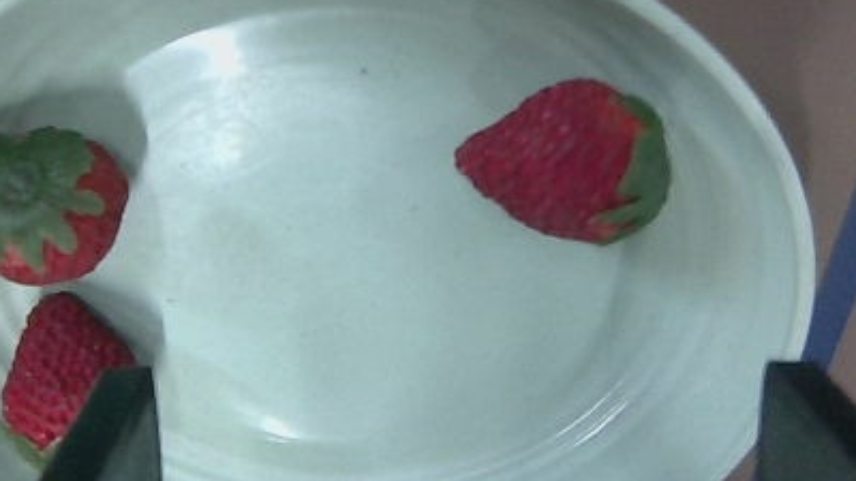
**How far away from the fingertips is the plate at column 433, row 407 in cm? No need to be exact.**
Approx. 9 centimetres

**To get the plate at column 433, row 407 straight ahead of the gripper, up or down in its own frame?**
Down

